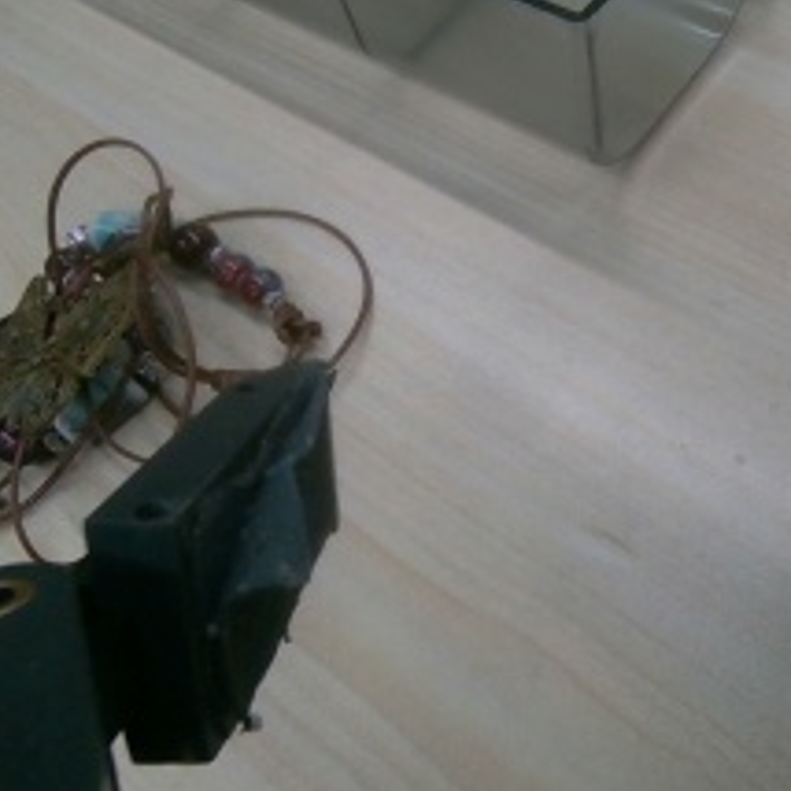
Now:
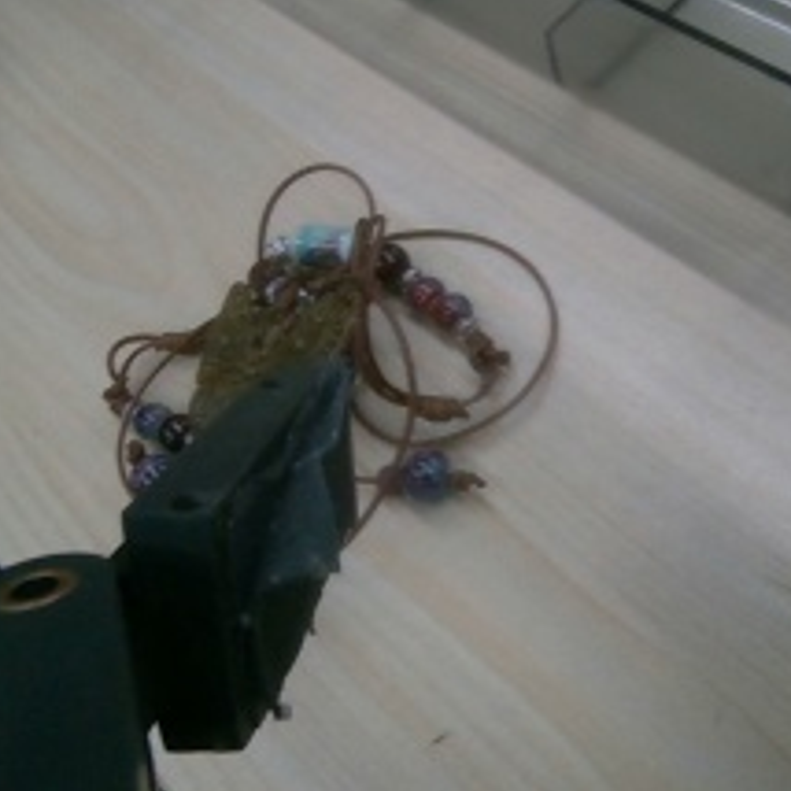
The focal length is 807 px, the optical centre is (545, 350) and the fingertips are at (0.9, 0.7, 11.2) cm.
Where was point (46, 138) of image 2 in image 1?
out of view
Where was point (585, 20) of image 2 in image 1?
out of view
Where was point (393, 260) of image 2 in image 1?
[198, 240]
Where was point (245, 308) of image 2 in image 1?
[38, 299]
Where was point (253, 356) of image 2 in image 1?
[41, 345]
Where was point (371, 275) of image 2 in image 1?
[150, 247]
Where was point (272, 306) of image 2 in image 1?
[64, 293]
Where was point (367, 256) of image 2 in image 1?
[148, 229]
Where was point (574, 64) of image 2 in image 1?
[381, 31]
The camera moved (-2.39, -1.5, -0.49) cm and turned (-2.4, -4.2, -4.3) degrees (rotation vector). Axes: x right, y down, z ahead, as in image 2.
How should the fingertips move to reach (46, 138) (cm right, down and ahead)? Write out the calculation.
Match in image 1: out of view, so can't triangulate
Depth ≈ 21.5 cm
Right of the camera = (x - centre x) * depth / focal length = (46 - 545) * 21.5 / 807 = -13.3 cm
Down from the camera = (y - centre y) * depth / focal length = (138 - 350) * 21.5 / 807 = -5.6 cm
From the fingertips = (right, down, depth) - fingertips = (-13.3, -5.6, 21.5) - (0.9, 0.7, 11.2) = (-14.2, -6.3, 10.3) cm
Is that point where the fingertips would close? no
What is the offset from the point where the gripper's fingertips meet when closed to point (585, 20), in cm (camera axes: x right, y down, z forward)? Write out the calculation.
Match in image 1: out of view, so can't triangulate
Depth ≈ 15.3 cm
Right of the camera = (x - centre x) * depth / focal length = (585 - 545) * 15.3 / 807 = 0.8 cm
Down from the camera = (y - centre y) * depth / focal length = (20 - 350) * 15.3 / 807 = -6.3 cm
From the fingertips = (right, down, depth) - fingertips = (0.8, -6.3, 15.3) - (0.9, 0.7, 11.2) = (-0.1, -7.0, 4.1) cm
Is that point where the fingertips would close? no
